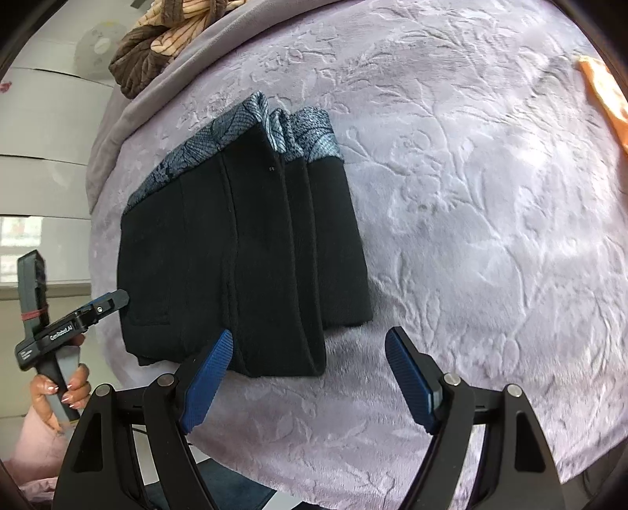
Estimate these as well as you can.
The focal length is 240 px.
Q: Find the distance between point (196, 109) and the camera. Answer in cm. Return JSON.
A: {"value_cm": 25.7}
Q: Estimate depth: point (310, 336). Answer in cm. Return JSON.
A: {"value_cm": 13.6}
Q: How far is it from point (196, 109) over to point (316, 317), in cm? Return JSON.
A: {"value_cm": 31.9}
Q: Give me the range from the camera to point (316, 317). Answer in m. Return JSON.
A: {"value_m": 0.137}
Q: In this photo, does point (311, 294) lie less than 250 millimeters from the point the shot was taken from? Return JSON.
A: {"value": true}
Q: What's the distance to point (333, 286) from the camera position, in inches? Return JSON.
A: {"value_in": 5.6}
